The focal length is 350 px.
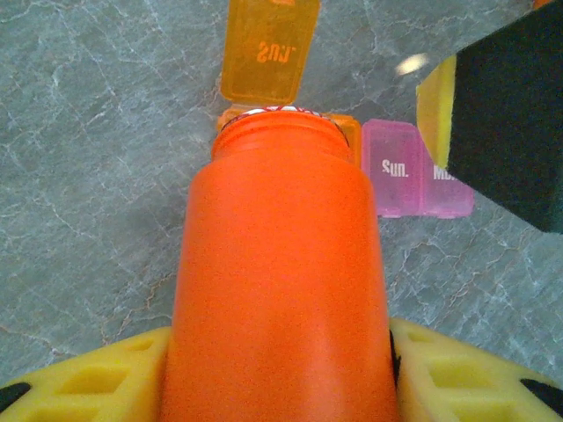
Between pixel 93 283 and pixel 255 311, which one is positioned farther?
pixel 93 283

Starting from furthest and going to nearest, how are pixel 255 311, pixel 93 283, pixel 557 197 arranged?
pixel 93 283
pixel 557 197
pixel 255 311

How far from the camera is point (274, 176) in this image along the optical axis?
0.240 ft

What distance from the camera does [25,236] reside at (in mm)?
127

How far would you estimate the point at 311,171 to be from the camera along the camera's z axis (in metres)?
0.07

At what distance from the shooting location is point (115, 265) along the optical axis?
0.444 ft

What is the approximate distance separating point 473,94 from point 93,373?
116 millimetres

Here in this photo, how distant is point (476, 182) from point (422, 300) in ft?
0.29

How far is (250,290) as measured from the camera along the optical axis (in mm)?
64

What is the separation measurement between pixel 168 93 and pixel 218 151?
0.07m

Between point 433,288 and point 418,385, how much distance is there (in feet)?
0.42

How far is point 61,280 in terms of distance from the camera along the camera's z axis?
130 millimetres

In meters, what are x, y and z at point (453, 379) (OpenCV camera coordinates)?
(0.034, 0.032, 0.066)

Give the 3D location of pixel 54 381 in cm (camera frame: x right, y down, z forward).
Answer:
(-4.0, 3.1, 6.1)

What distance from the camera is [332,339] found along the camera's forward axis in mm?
62

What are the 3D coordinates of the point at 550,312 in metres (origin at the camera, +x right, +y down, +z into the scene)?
(0.156, 0.058, 0.196)

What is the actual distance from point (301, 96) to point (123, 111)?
7.6 cm

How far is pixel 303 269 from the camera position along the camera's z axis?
66mm

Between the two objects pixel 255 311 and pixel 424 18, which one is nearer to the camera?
pixel 255 311

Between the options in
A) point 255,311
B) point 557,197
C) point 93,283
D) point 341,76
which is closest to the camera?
point 255,311

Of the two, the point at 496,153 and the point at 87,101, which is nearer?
the point at 496,153

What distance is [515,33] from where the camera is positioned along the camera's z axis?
0.09 metres

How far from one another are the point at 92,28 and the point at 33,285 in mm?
102
